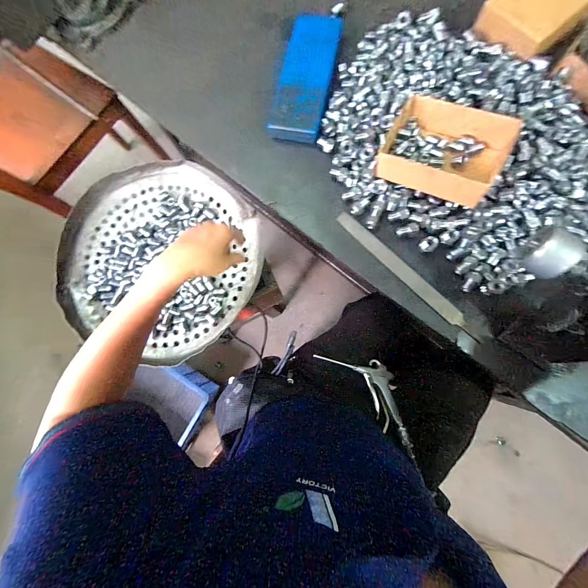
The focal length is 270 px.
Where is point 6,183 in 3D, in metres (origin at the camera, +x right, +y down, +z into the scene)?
(-0.655, -0.252, 0.615)

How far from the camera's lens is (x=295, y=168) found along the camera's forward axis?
0.48 metres

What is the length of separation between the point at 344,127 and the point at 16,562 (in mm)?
633

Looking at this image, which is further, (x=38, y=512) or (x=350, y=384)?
(x=350, y=384)

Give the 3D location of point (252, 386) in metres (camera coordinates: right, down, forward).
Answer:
(-0.079, 0.175, 0.512)

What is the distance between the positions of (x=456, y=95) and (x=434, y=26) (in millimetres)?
137

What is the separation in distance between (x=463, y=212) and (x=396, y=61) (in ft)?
1.02

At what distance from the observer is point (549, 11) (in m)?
0.43

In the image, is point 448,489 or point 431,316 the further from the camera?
point 448,489

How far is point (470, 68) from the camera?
18.29 inches

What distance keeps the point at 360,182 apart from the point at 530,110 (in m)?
0.29

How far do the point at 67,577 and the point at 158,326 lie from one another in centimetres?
32.6

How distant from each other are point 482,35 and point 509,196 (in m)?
0.30

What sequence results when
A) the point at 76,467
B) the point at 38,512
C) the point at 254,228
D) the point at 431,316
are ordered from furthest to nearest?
the point at 254,228 → the point at 431,316 → the point at 76,467 → the point at 38,512

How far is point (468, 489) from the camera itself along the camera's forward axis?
0.98 m

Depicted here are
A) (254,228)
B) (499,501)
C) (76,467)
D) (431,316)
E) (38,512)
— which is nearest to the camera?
(38,512)

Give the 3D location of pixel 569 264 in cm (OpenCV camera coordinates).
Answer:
(25.9, -2.8, 25.4)

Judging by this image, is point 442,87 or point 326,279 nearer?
point 442,87

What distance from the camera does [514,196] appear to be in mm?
412

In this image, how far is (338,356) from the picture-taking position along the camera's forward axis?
0.58 m

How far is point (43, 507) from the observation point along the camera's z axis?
220 mm

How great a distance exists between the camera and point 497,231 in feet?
1.40

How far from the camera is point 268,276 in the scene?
99.4 centimetres
